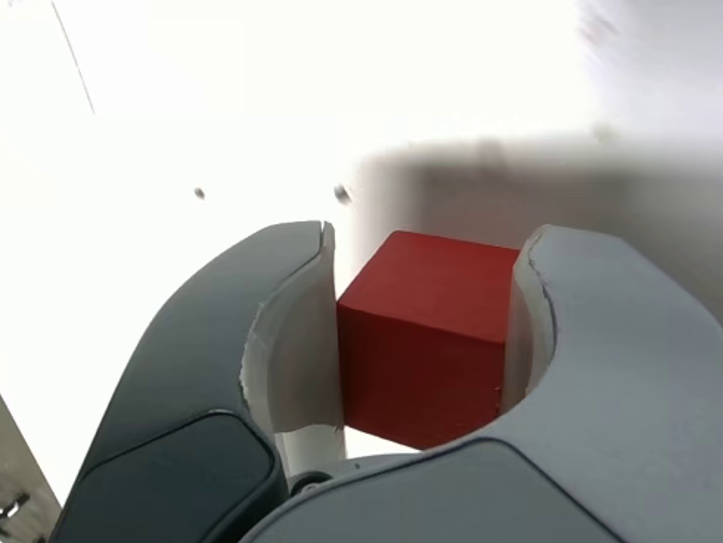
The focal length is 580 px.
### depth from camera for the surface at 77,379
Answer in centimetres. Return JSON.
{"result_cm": 31.0}

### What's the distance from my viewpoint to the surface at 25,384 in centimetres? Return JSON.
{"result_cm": 33.5}

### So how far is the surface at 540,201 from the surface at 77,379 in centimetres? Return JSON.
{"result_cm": 26.4}

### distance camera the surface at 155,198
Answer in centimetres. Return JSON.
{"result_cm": 22.3}

